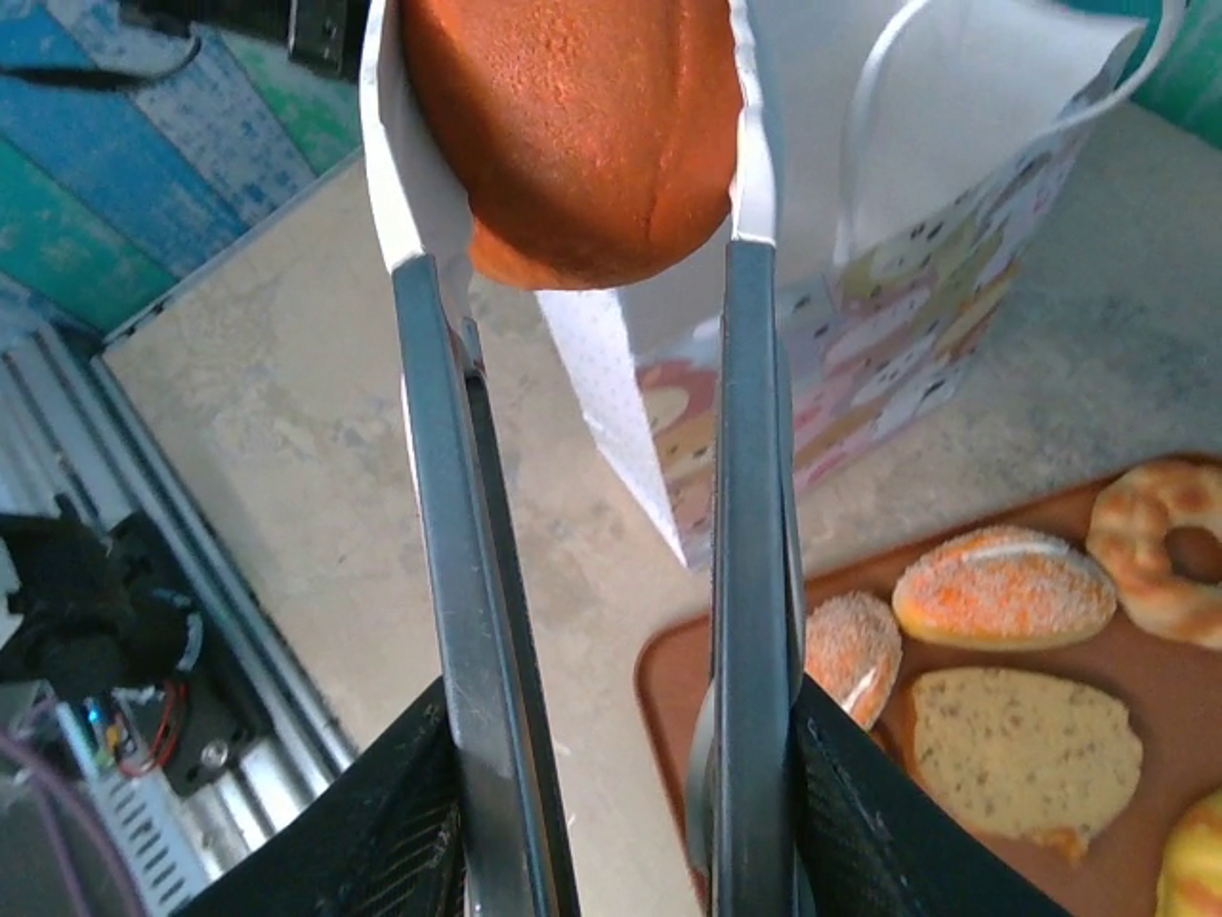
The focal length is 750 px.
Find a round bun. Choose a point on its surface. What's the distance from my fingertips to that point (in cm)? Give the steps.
Where the fingertips would meet: pixel (622, 709), depth ≈ 9.6 cm
Round bun: pixel (1003, 587), depth ≈ 38.8 cm
Forward = object depth − fingertip depth = 38.8 − 9.6 = 29.2 cm
Right of the fingertips ≈ 20.3 cm
Down from the fingertips ≈ 3.7 cm
Distance = √(forward² + right² + down²) = √(29.2² + 20.3² + 3.7²) = 35.8 cm
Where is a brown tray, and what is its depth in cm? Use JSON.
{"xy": [1169, 682], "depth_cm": 40.4}
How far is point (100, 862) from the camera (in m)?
0.46
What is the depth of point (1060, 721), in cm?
38.5
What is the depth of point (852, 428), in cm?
40.5
